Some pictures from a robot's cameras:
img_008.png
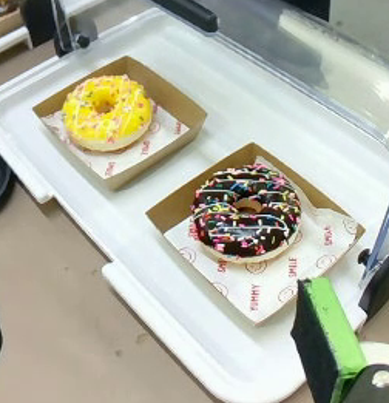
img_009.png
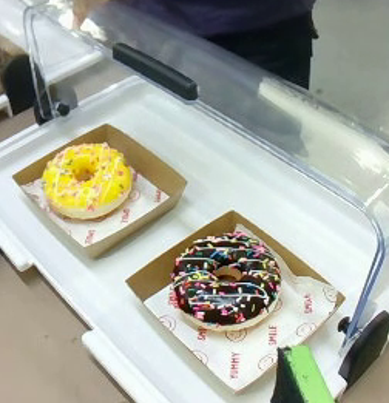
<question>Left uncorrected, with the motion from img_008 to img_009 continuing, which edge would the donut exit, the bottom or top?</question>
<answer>bottom</answer>
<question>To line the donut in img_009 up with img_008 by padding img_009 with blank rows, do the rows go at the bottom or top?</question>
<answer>bottom</answer>
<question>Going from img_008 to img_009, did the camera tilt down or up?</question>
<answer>up</answer>
